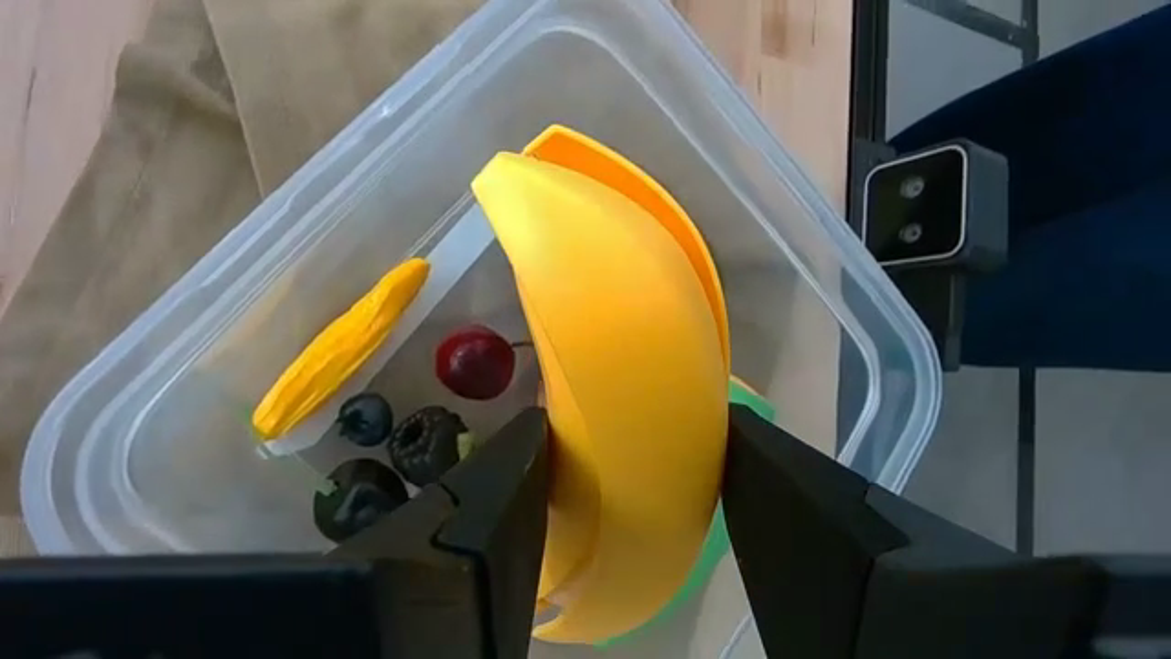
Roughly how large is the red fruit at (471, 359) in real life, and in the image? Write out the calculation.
Physical span ≈ 2.3 cm
Endpoints: (445, 340), (505, 385)
Span in the image = √((505 - 445)² + (385 - 340)²) = 75 px
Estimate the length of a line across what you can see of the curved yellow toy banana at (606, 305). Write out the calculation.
Physical span ≈ 8.6 cm
Endpoints: (583, 138), (650, 616)
Span in the image = √((650 - 583)² + (616 - 138)²) = 483 px
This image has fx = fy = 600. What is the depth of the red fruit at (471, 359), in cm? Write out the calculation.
Distance from the camera = focal length · physical span / span in the image = 600 · 2.3 / 75 = 18.4 cm
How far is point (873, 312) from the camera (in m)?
0.185
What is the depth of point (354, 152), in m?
0.119
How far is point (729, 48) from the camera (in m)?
0.247
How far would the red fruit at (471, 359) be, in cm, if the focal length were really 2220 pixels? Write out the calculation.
Distance from the camera = focal length · physical span / span in the image = 2220 · 2.3 / 75 = 68.1 cm
